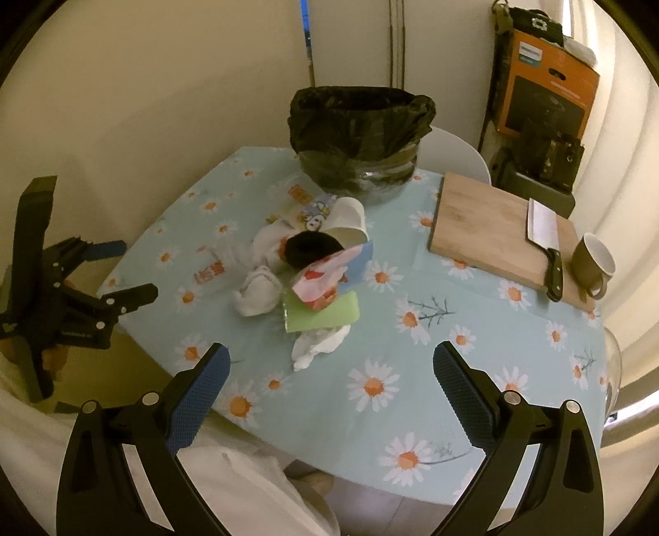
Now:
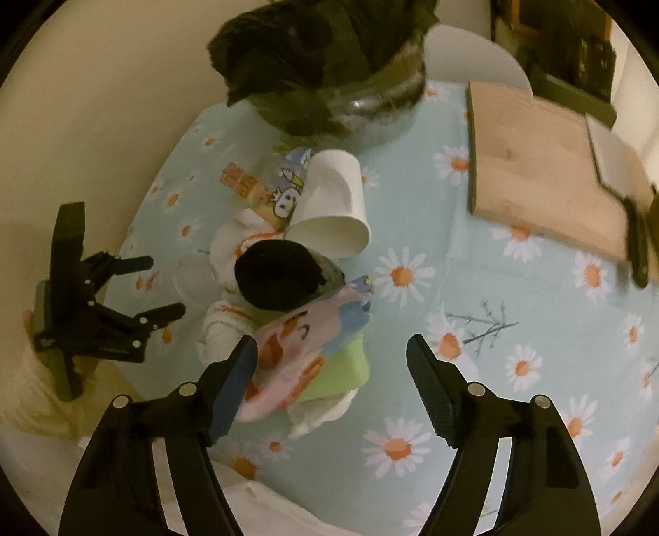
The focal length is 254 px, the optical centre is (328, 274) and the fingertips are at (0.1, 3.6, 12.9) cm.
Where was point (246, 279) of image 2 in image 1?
[292, 249]
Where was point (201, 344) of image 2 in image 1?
[238, 292]
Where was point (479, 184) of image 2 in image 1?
[436, 233]
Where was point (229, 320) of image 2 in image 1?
[270, 275]
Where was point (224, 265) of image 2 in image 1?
[267, 248]
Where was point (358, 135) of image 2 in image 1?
[366, 194]
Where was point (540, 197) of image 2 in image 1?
[476, 244]
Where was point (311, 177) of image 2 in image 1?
[335, 211]
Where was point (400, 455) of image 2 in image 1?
[375, 392]
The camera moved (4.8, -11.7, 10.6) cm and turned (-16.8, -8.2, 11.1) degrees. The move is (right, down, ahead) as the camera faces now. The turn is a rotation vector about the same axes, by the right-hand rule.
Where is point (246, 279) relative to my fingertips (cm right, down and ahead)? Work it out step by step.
Same point in image 1: (292, 249)
Lens distortion: small
Corrected for the turn = (292, 249) rotated by (16.8, 8.2, -11.1) degrees = (315, 175)
Disparity in y = 175 - 279 = -104 px
Pixels from centre = 175 - 274 = -99 px
Depth = (focal length · move down - pixels from centre · move ahead) / disparity = (254 · (-11.7) - (-99) · 10.6) / (-104) = (-2971.8 - (-1049.4)) / (-104) = -1922.4 / (-104) = 18.5 cm
Right of the camera ≈ -6.3 cm
Down from the camera ≈ 0.4 cm
Offset = (right, down, depth) - fingertips = (-6.3, 0.4, 18.5) - (0.1, 3.6, 12.9) = (-6.4, -3.2, 5.6) cm
Would closing now pinch that exact spot? no
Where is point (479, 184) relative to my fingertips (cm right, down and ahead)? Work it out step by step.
Same point in image 1: (436, 233)
Lens distortion: too large to triangulate
Depth by eye ≈ 20.6 cm
Right of the camera ≈ 14.7 cm
Down from the camera ≈ -8.7 cm
Offset = (right, down, depth) - fingertips = (14.7, -8.7, 20.6) - (0.1, 3.6, 12.9) = (14.6, -12.3, 7.7) cm
Would closing now pinch that exact spot? no
